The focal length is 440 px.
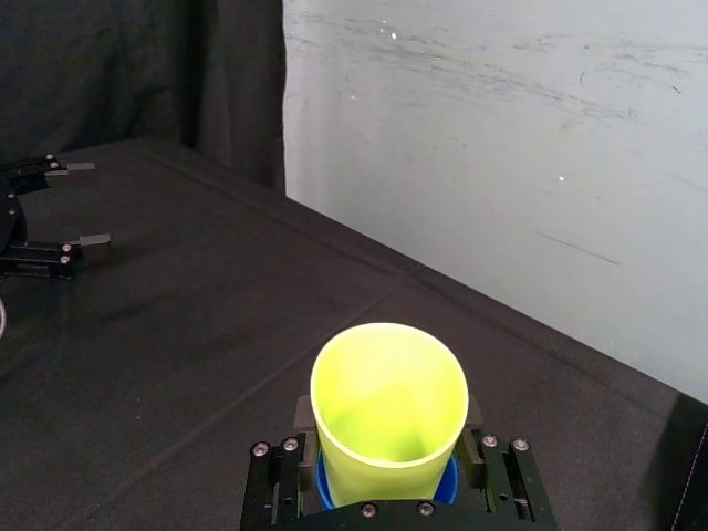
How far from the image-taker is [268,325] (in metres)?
0.39

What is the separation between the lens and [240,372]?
13.39 inches

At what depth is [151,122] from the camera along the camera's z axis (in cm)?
74.0

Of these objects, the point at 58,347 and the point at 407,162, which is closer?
the point at 58,347

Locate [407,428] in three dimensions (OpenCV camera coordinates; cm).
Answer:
(2.1, 6.8, 18.9)

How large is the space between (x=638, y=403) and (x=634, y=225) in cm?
29.9

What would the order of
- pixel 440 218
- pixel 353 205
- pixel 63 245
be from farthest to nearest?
pixel 353 205
pixel 440 218
pixel 63 245

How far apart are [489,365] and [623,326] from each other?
36.2cm

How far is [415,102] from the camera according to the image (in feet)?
2.31

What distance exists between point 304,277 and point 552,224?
1.256ft

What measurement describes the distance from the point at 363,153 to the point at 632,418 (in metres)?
0.64

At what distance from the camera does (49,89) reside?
62.8cm

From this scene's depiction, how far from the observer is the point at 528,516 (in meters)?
0.13

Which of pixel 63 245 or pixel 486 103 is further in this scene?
pixel 486 103

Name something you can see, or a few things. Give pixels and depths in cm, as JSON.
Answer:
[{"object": "yellow-green cup", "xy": [386, 410], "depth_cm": 18.9}]

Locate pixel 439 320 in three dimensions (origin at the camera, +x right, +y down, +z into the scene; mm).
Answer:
(75, 44, 402)

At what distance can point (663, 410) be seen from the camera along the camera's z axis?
0.33 m

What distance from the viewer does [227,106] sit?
0.80 meters
